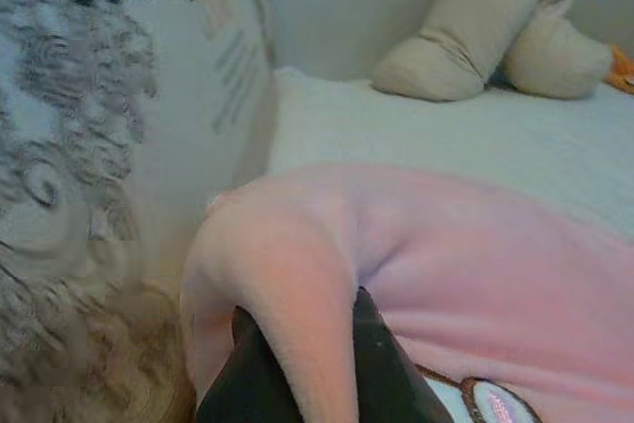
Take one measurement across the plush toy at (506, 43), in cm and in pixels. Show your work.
Physical size ≈ 37.7 cm
Edges: (403, 43), (598, 43)
Size in pixels = 598 − 403 = 195 px
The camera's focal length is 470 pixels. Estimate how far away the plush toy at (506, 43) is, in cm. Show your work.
Distance = focal length × physical size / size in pixels = 470 × 37.7 / 195 = 90.9 cm
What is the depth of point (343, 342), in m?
0.065
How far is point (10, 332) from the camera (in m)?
0.187
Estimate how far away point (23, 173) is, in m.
0.209
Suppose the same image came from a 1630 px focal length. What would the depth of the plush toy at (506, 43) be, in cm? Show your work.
Distance = focal length × physical size / size in pixels = 1630 × 37.7 / 195 = 315.1 cm
